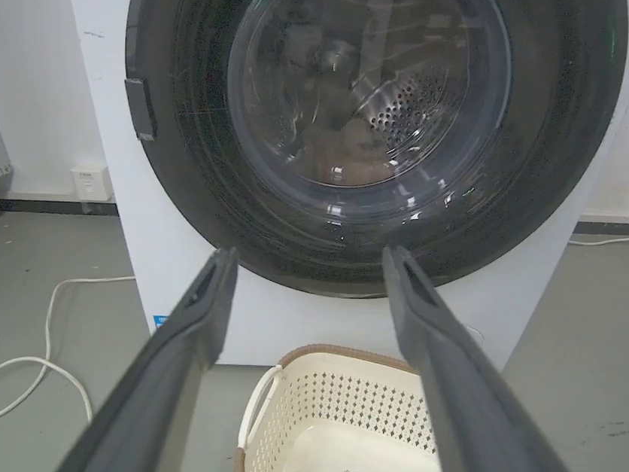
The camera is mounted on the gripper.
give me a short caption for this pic gripper facing a front-loading washer
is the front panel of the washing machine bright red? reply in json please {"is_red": false, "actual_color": "white"}
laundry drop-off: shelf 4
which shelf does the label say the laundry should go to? shelf 4
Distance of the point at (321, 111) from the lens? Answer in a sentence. Along the camera's viewing axis, the point at (321, 111) is 45.5 cm out.
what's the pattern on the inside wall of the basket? it has rows of small holes.
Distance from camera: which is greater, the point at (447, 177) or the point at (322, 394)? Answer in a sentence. Between the point at (322, 394) and the point at (447, 177), the one that lies farther from the camera is the point at (322, 394).
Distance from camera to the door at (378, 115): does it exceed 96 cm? No
